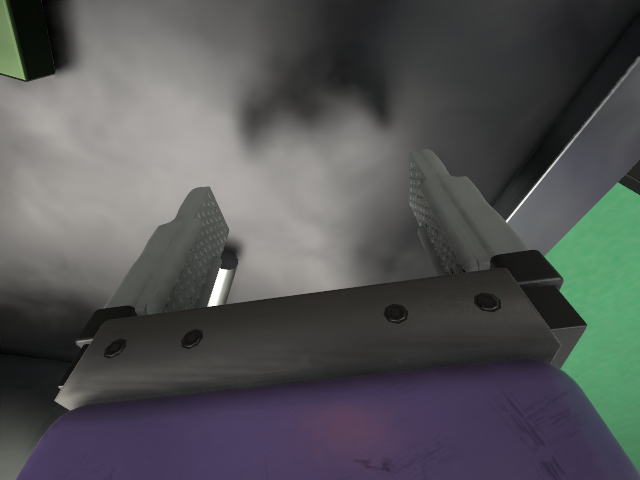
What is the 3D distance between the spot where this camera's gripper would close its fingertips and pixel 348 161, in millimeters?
59

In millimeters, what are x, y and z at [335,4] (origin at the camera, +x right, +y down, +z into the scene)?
(8, -115, 149)

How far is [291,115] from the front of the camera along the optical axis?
18.0cm

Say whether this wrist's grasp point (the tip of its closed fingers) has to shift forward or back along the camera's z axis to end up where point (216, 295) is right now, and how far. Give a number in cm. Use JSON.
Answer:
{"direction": "forward", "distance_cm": 9.3}

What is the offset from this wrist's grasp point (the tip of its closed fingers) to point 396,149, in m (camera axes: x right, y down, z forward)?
(0.053, -0.035, 0.042)

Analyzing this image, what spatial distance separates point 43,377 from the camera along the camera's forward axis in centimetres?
31.1

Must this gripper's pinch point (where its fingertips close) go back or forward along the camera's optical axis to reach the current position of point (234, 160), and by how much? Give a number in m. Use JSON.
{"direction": "forward", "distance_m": 0.044}

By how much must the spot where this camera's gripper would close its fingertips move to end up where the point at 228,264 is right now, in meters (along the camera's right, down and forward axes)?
(-0.066, 0.042, 0.081)

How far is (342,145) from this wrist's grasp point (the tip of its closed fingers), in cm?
5.7

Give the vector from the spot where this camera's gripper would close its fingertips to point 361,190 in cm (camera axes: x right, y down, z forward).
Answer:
(3.3, -1.2, 6.0)

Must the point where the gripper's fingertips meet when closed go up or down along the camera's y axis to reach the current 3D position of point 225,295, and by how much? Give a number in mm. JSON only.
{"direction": "down", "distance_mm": 68}

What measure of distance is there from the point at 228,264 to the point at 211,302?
41 mm

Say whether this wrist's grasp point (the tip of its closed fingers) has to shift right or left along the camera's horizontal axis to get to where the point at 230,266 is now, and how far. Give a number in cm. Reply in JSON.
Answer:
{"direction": "left", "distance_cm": 6.4}

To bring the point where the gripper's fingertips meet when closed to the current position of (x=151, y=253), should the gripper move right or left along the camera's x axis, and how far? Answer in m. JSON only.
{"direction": "left", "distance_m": 0.057}

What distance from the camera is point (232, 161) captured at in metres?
0.20

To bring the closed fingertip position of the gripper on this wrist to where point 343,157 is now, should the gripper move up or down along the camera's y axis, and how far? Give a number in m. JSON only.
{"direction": "up", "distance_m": 0.030}

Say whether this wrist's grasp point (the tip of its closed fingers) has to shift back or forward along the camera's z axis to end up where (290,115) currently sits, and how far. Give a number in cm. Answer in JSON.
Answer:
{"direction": "forward", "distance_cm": 2.8}

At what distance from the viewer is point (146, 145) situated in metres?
0.19
